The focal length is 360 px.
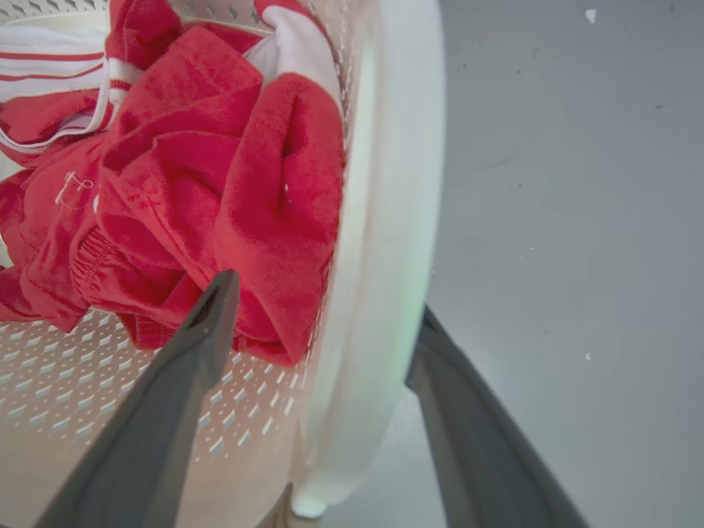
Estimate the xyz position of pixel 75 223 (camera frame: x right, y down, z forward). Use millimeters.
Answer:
(-157, -23, 186)

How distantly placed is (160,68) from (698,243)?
320 millimetres

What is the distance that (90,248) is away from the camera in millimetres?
170

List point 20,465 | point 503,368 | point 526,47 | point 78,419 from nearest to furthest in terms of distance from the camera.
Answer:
point 20,465
point 78,419
point 526,47
point 503,368

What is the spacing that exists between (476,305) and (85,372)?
24.9 cm

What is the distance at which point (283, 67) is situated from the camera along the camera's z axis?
15.4cm

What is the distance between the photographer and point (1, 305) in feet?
0.66

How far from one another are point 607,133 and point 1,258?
1.363 ft

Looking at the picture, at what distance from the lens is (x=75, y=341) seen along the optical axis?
8.10 inches

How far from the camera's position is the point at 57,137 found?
0.646 feet

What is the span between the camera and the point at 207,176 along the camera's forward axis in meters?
0.14

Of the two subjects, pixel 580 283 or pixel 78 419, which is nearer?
pixel 78 419

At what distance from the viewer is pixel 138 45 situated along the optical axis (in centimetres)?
15.2

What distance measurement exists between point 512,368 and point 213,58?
263 millimetres

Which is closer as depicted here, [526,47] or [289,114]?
[289,114]

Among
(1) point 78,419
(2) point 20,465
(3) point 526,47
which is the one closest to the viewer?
(2) point 20,465

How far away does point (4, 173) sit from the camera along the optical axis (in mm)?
227

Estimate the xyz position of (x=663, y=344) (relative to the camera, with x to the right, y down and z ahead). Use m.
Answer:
(0.204, 0.053, 0.259)

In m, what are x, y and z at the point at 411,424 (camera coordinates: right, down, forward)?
(0.043, 0.120, 0.278)

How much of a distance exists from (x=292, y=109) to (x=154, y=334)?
151 mm

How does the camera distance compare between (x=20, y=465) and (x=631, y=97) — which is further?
(x=631, y=97)

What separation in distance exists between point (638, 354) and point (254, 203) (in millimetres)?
273

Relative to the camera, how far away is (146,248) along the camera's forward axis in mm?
154
